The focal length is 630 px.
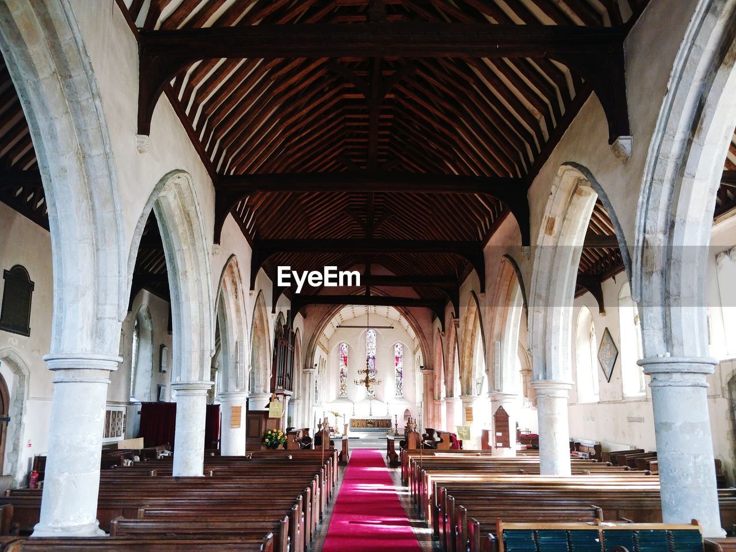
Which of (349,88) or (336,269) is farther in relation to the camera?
(336,269)

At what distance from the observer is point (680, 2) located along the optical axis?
440 cm

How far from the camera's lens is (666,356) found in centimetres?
475

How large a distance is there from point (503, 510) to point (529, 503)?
0.42 m

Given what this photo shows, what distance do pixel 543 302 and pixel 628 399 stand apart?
5202 millimetres

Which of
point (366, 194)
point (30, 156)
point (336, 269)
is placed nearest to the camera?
point (30, 156)

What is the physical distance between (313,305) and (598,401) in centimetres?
1089

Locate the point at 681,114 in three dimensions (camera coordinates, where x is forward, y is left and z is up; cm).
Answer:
(455, -227, 117)

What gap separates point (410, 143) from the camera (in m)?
10.4

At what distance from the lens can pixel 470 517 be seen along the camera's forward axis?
180 inches

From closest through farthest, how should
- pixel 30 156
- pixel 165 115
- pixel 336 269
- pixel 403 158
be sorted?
pixel 165 115
pixel 30 156
pixel 403 158
pixel 336 269

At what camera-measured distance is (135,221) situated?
5.44 meters

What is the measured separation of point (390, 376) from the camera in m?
29.3

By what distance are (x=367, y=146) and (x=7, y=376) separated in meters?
6.65

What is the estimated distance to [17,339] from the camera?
8.80 metres

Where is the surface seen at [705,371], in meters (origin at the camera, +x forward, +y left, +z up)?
(4.69, -2.51, -0.71)

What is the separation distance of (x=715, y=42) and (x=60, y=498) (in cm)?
549

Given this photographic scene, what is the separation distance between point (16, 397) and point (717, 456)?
33.4 ft

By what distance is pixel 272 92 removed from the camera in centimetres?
756

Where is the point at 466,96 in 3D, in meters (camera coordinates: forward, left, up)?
(7.96, -1.24, 2.26)

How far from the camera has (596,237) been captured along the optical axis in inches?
374

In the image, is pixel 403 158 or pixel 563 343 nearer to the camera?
pixel 563 343

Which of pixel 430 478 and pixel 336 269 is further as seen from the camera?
pixel 336 269
